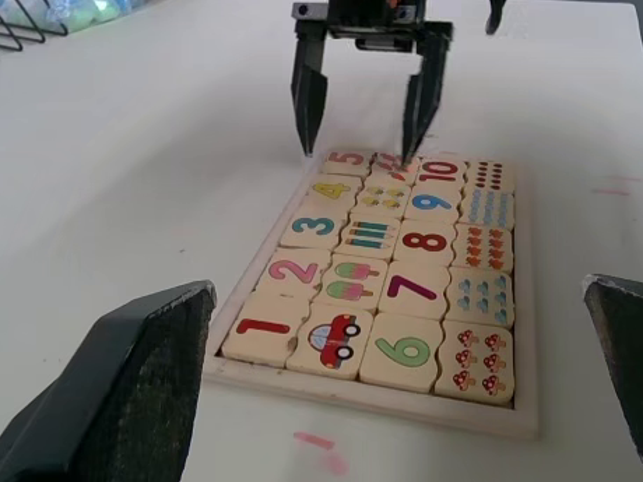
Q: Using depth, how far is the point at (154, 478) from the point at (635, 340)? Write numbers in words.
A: seventy-three millimetres
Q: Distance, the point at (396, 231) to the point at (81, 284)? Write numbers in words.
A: one hundred fifty-two millimetres
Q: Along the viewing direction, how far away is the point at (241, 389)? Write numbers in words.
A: two hundred nine millimetres
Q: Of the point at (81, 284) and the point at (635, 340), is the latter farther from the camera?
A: no
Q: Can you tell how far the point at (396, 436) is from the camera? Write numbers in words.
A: one hundred eighty-nine millimetres
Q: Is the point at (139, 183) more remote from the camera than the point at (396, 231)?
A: yes
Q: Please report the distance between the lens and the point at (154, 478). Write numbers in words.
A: seventy-three millimetres
